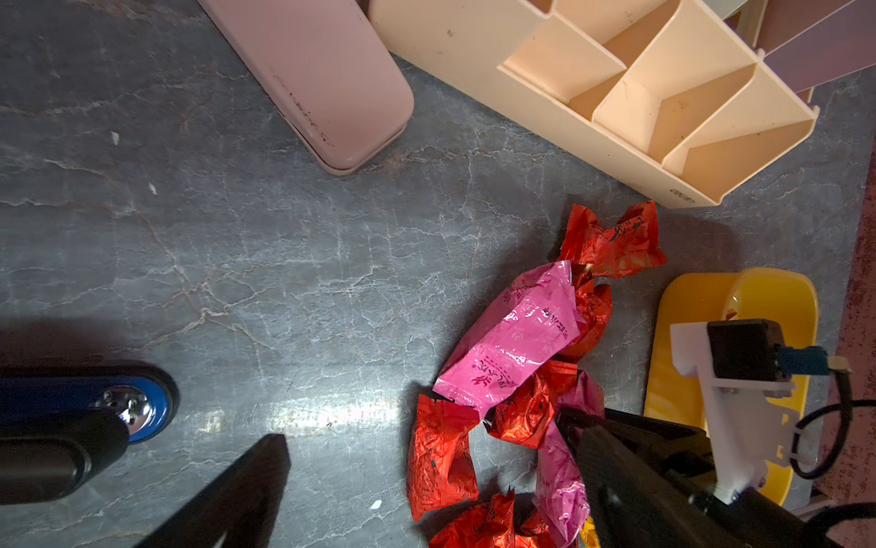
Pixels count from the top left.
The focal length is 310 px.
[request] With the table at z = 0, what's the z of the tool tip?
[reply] Approx. 0.139 meters.
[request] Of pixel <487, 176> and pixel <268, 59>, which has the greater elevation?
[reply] Pixel <268, 59>.
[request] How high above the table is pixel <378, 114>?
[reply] Approx. 0.030 meters.
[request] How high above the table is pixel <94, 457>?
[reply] Approx. 0.053 meters.
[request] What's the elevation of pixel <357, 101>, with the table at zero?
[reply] Approx. 0.029 meters.
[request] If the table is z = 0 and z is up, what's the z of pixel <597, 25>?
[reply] Approx. 0.051 meters.
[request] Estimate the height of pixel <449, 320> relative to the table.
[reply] Approx. 0.000 meters.
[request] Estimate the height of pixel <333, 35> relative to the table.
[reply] Approx. 0.030 meters.
